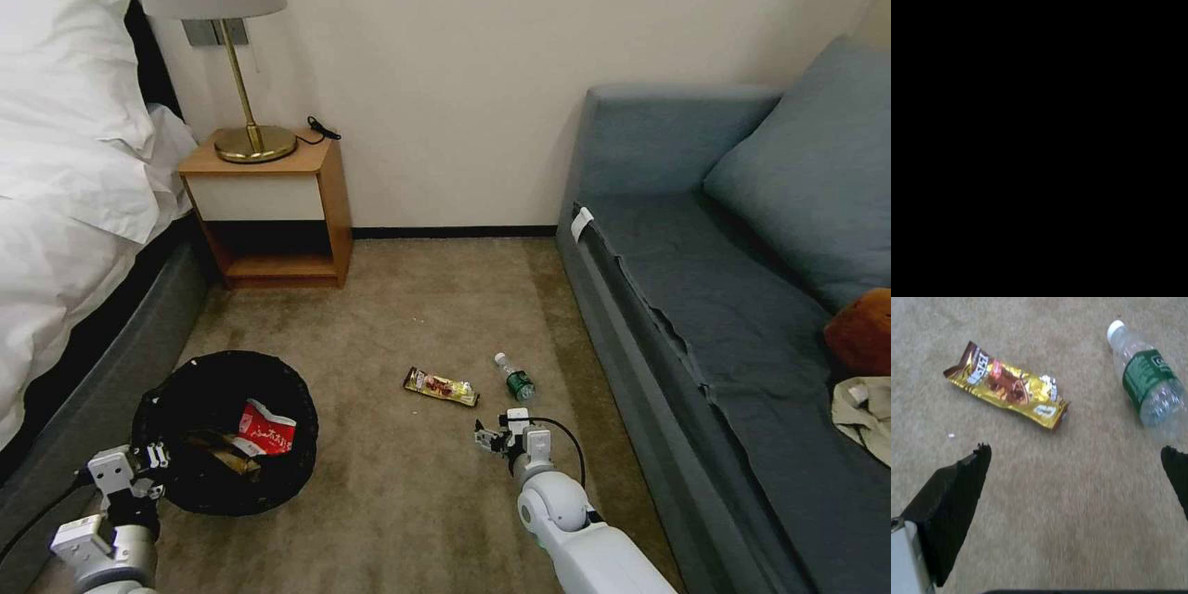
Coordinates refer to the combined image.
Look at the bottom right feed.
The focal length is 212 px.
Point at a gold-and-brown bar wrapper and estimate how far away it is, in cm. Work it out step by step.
Pixel: (1008, 385)
Edge pixels: (998, 406), (1015, 367)
Size in the image = sqrt((1015 - 998)^2 + (406 - 367)^2) = 43 px
True size: about 7.0 cm
Distance = focal length * true size / size in the image = 212 * 7.0 / 43 = 34.5 cm
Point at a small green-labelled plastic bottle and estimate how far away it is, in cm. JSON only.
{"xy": [1151, 379], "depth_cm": 25.5}
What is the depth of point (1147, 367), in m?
0.266
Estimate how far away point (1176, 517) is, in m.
0.243
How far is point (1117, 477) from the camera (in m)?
0.267
